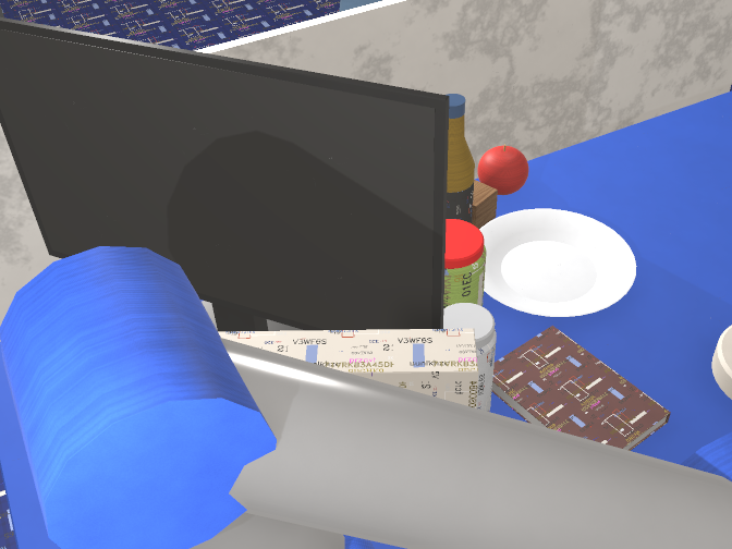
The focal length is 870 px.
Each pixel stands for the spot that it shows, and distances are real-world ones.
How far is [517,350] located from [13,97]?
0.626 metres

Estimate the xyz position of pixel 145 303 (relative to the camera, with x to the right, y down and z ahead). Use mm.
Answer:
(-106, 14, 414)

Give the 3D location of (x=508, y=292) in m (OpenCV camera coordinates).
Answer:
(0.182, 0.023, 1.114)

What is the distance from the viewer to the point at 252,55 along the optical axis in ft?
4.378

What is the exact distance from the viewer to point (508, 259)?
3.833ft

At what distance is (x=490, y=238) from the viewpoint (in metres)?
1.185

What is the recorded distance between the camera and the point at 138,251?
45.1 centimetres

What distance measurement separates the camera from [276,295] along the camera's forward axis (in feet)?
3.024

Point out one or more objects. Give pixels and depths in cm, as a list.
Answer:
- monitor (230, 173): 83.2 cm
- plate (556, 263): 115.9 cm
- book (574, 392): 97.4 cm

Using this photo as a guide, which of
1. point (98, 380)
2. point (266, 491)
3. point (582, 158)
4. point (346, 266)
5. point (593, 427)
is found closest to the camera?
point (98, 380)

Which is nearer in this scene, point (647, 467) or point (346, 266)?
point (647, 467)

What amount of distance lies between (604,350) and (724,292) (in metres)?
0.194

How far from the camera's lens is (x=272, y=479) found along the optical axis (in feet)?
1.371

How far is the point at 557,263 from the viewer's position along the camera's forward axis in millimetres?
1159

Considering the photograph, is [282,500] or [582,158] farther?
[582,158]

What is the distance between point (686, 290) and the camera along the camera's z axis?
3.663ft

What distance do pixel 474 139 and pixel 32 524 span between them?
3.537 ft

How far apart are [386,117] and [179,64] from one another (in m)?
0.201
